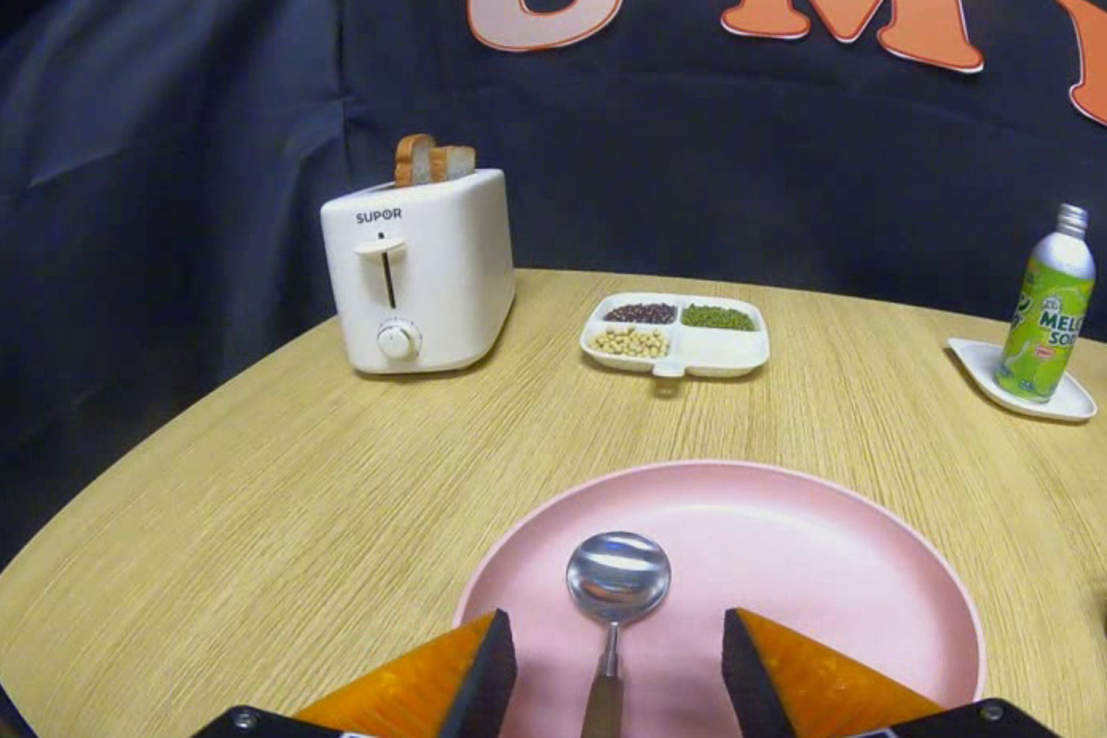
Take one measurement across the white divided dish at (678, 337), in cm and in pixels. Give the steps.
Physical size ≈ 16.2 cm
Opposite edges: (581, 331), (769, 340)
Size in the image = sqrt((769 - 581)^2 + (340 - 331)^2) = 188 px
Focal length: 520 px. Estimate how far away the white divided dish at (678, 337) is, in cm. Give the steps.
Distance from the camera = focal length * physical size / size in the image = 520 * 16.2 / 188 = 44.8 cm
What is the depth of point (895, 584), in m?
0.197
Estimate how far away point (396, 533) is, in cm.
24.4
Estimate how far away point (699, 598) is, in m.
0.205
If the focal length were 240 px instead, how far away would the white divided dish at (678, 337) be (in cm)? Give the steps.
Distance from the camera = focal length * physical size / size in the image = 240 * 16.2 / 188 = 20.7 cm
